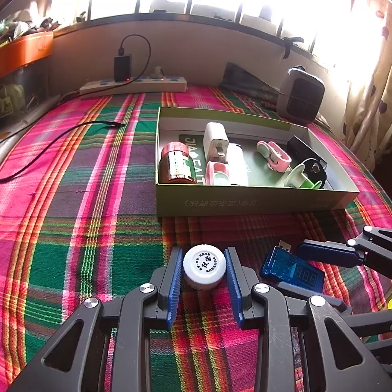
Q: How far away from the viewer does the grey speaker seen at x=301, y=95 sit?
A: The grey speaker seen at x=301, y=95 sits about 0.331 meters away.
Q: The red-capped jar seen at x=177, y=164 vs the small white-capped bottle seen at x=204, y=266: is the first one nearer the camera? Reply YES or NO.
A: NO
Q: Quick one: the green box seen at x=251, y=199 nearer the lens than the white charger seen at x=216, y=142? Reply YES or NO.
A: YES
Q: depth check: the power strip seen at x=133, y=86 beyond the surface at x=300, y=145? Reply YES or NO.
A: YES
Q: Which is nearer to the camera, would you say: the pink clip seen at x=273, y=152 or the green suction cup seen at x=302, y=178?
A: Going with the green suction cup.
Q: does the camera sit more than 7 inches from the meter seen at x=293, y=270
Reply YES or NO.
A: NO
